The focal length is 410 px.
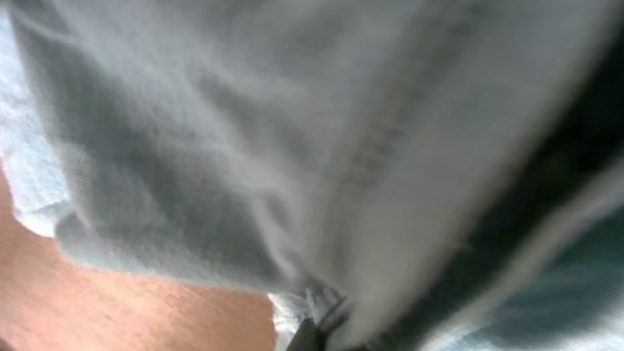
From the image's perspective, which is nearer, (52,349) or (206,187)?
(206,187)

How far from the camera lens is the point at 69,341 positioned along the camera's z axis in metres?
0.244

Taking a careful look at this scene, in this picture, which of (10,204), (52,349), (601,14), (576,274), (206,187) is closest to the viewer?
(601,14)

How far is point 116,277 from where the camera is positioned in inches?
7.74

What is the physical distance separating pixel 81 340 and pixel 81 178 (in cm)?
12.6

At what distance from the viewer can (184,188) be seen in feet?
0.503

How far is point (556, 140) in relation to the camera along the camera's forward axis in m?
0.096

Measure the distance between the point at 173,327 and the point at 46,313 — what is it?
0.102 m

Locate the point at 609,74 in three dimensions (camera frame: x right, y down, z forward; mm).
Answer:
(64, -22, 87)

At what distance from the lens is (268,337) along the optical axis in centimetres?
16.9

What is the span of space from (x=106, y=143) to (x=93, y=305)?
4.19 inches

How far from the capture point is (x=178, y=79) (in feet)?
0.433

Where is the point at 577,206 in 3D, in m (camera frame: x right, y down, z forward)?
(0.066, 0.008, 0.099)

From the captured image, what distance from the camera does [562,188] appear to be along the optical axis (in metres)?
0.099

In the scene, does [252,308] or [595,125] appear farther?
[252,308]

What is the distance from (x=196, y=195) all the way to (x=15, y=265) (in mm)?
151

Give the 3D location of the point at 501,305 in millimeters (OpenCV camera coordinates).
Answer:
(55, 38, 116)

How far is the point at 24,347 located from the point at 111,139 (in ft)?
0.687

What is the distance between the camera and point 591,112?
9.1 centimetres

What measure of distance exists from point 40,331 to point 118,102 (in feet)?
0.626

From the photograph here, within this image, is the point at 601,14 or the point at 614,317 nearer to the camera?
the point at 601,14

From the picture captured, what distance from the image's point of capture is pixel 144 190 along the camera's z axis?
0.159 m

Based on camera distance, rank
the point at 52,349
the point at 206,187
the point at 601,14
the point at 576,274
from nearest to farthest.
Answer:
the point at 601,14 → the point at 576,274 → the point at 206,187 → the point at 52,349
